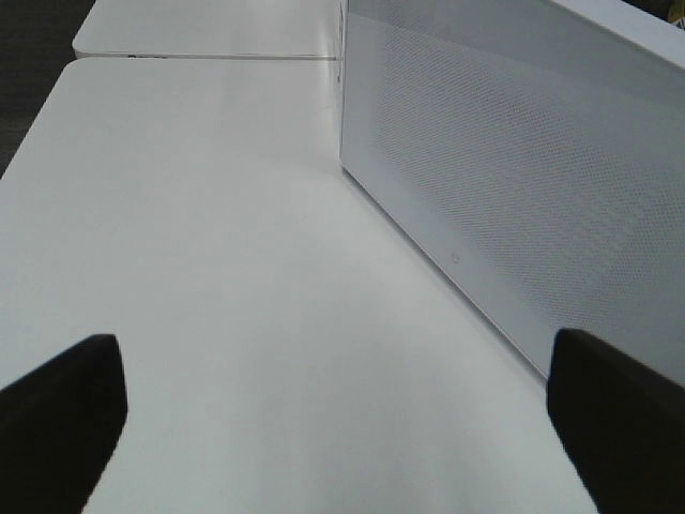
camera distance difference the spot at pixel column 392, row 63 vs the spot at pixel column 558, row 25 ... 13.0 centimeters
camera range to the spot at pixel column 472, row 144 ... 34.7 centimeters
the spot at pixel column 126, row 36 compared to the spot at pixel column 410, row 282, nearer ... the spot at pixel column 410, row 282
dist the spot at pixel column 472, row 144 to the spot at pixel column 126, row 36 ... 54.1 centimeters
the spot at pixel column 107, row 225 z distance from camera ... 47.6 centimeters
